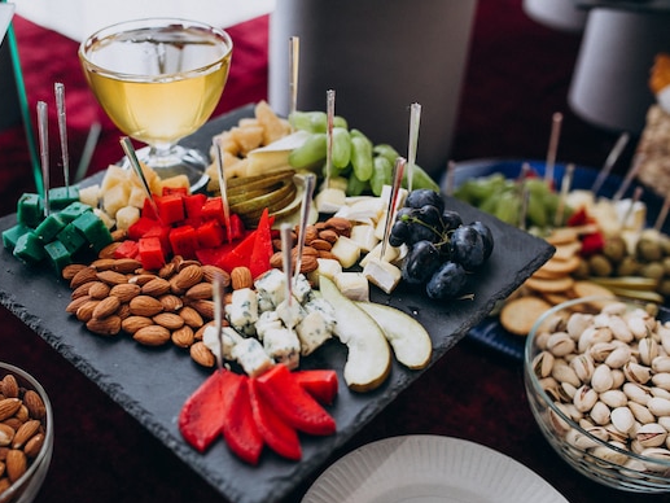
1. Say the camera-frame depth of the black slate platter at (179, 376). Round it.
Approximately 66 centimetres
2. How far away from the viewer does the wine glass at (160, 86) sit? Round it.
Approximately 74 centimetres
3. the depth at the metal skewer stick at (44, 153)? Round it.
Approximately 74 centimetres
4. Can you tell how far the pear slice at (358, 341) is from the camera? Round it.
Approximately 67 centimetres
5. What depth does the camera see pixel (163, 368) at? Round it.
Approximately 67 centimetres
